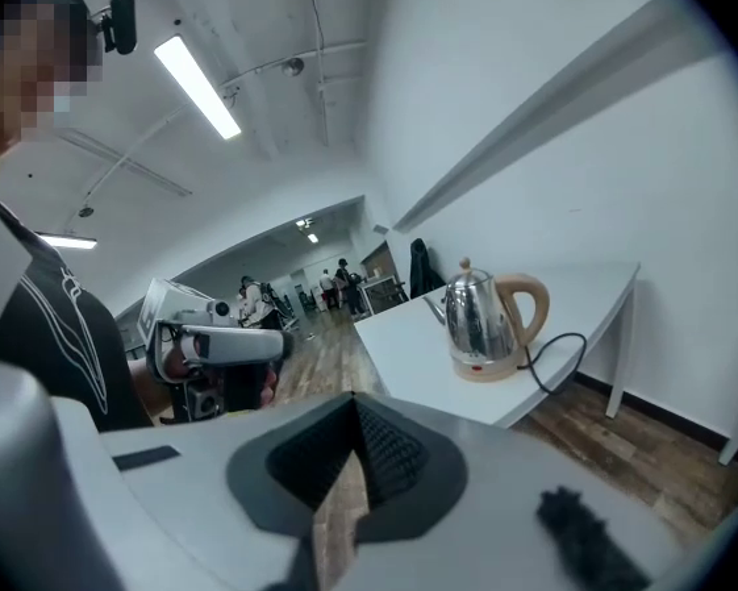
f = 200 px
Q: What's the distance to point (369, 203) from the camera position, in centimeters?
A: ~280.7 cm
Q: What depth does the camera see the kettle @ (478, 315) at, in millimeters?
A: ~341 mm
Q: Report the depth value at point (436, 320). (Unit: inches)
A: ~30.9 in
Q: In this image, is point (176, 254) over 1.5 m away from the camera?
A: yes
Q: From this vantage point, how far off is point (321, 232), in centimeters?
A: ~501.6 cm
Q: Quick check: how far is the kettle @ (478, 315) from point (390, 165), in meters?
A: ~2.245 m
